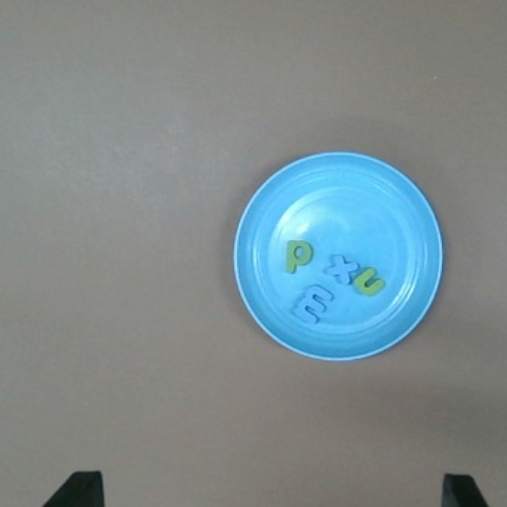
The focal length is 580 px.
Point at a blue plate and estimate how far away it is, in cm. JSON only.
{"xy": [338, 242], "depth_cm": 56.6}
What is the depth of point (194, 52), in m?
0.559
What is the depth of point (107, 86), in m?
0.564
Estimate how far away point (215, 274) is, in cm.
57.9
